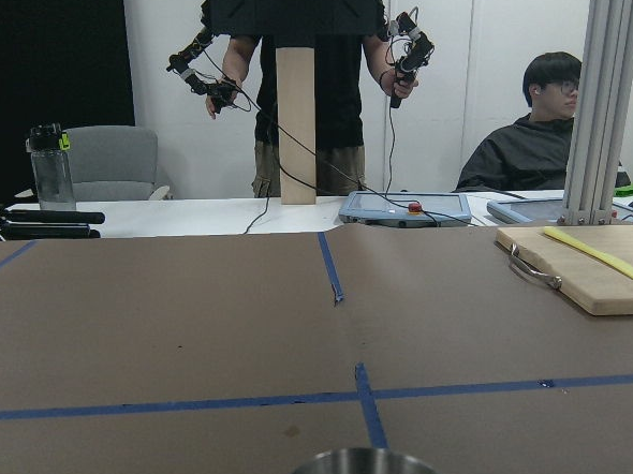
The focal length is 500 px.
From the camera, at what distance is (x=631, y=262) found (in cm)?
55.0

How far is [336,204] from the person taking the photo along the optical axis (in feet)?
4.393

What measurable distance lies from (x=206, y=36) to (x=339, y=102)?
501mm

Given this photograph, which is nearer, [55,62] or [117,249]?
[117,249]

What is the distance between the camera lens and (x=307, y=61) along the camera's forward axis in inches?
48.69

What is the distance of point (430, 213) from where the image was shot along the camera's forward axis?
3.642 ft

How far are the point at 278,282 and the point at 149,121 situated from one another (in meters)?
2.188

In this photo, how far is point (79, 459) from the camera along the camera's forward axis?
29.9cm

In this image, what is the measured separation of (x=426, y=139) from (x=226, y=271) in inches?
88.29

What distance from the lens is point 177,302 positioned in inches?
20.07

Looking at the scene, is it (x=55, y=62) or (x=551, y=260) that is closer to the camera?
(x=551, y=260)

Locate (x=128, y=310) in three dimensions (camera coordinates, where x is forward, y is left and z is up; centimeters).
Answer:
(49.2, 18.5, -7.2)

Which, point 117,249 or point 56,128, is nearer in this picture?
point 117,249

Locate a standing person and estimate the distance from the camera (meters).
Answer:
[341,95], 1.625 meters

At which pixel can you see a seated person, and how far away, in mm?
(535, 126), 1791 mm

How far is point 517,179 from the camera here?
172.3 centimetres

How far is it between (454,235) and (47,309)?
1.701 ft

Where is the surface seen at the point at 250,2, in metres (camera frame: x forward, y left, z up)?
(1.189, 0.157, 0.559)

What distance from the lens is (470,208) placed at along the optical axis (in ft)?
4.064
